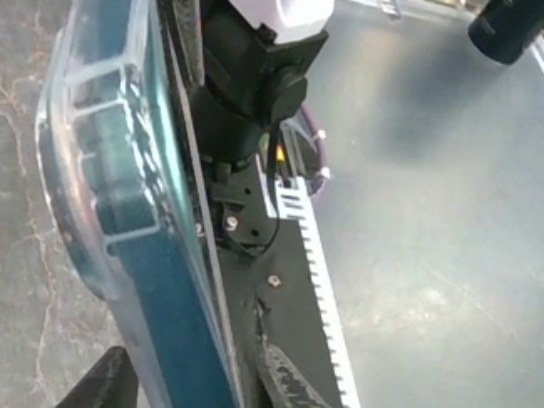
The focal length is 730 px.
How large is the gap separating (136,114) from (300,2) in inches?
15.80

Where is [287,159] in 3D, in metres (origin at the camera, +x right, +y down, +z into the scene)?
(0.011, -0.037, 0.639)

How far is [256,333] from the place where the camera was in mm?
507

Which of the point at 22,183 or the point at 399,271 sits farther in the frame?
the point at 399,271

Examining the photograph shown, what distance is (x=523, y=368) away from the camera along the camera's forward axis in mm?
603

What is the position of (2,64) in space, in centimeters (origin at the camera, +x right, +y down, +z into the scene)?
(-21.3, -11.0, 56.3)

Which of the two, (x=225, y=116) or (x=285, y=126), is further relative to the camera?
(x=285, y=126)

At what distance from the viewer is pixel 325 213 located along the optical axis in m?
0.615

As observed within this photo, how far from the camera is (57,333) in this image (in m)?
0.445

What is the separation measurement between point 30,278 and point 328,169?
290 millimetres

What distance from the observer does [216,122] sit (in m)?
0.542

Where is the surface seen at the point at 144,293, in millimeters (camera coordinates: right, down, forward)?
(-14, 10, 77)

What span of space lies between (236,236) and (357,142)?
197 millimetres

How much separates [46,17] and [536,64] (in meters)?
0.605

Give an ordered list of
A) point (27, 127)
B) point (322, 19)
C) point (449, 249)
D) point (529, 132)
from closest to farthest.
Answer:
point (322, 19) → point (27, 127) → point (449, 249) → point (529, 132)

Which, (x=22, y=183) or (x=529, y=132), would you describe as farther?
(x=529, y=132)

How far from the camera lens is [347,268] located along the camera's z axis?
0.587 m

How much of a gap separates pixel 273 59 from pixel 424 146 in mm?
293

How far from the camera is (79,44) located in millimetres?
80

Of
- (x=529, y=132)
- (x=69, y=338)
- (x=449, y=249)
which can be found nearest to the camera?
(x=69, y=338)

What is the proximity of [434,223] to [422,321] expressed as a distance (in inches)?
4.51

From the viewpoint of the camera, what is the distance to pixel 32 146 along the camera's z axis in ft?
1.727

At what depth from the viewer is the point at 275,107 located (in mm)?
502
